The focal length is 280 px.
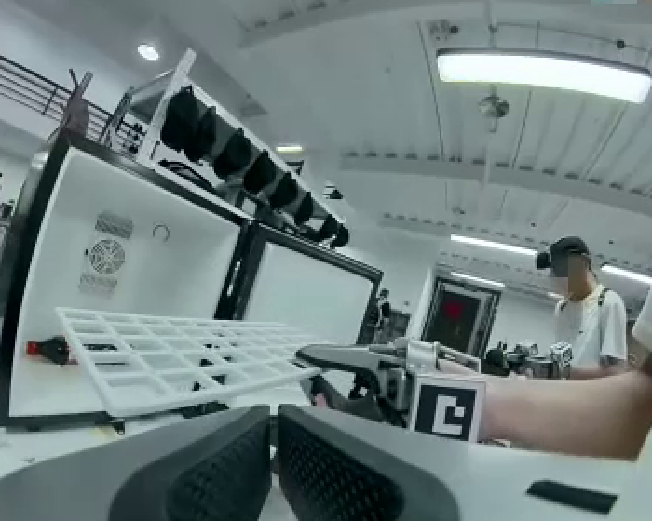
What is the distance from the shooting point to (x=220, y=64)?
2.02 meters

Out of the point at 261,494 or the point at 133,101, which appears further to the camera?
the point at 133,101

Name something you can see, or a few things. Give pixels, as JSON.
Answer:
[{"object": "shelf", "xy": [179, 350]}]

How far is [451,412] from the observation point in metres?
0.18

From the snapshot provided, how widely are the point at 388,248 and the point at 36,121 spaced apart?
17.900 feet

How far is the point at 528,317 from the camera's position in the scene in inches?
178.67

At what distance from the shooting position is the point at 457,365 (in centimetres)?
24.6

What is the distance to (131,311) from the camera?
579mm

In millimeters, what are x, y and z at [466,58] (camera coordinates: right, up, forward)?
(815, 1115, 1352)

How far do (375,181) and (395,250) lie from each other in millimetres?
1523

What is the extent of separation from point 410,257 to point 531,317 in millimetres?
2421

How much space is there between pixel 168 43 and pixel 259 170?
1.93 m

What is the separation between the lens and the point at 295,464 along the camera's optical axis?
0.297 feet

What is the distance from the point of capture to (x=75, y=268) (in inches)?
17.51

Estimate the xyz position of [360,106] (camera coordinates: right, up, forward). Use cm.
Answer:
(37.0, 150.1, 261.5)

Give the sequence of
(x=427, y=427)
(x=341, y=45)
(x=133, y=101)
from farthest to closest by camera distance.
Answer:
1. (x=341, y=45)
2. (x=133, y=101)
3. (x=427, y=427)

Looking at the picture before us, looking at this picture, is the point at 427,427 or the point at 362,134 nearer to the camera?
the point at 427,427

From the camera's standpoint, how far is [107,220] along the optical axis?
0.49 m
